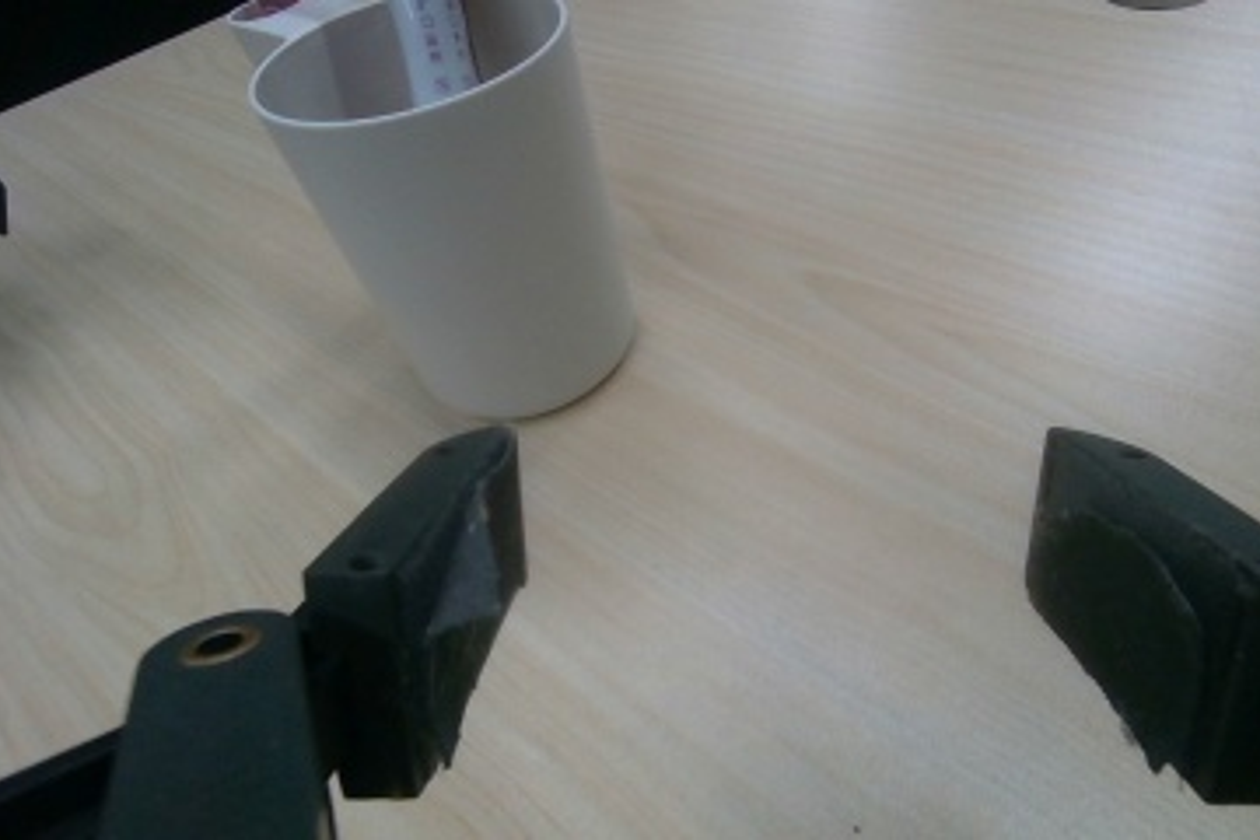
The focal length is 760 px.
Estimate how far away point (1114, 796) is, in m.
0.144
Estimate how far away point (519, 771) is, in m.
0.162
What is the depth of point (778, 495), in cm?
19.9
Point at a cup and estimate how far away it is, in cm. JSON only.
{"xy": [453, 183], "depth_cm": 17.1}
